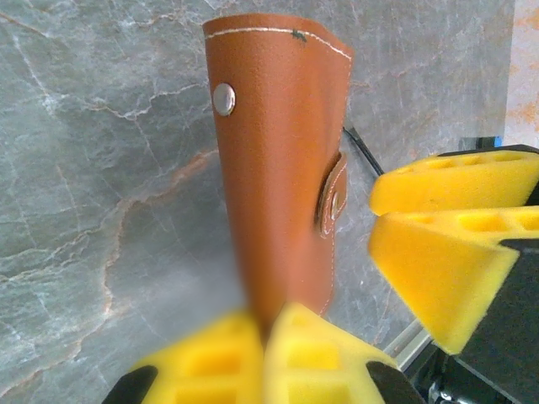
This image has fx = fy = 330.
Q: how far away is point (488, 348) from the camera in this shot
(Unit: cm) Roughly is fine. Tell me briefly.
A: Estimated at 8 centimetres.
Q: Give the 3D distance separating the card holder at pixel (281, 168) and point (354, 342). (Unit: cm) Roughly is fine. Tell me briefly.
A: Somewhere around 4 centimetres.
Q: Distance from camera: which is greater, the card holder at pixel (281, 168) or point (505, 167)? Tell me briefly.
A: Looks like point (505, 167).
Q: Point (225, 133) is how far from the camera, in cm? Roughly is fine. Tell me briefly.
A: I'd say 7 centimetres.
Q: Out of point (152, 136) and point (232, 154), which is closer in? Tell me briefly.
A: The closer one is point (232, 154).
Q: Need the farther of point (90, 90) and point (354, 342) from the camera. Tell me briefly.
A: Point (90, 90) is farther.
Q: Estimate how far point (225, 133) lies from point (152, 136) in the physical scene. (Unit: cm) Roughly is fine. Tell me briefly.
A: Straight line: 7 centimetres.
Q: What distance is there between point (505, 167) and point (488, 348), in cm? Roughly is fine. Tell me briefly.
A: Roughly 7 centimetres.
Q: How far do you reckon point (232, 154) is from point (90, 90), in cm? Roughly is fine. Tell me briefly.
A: 7 centimetres
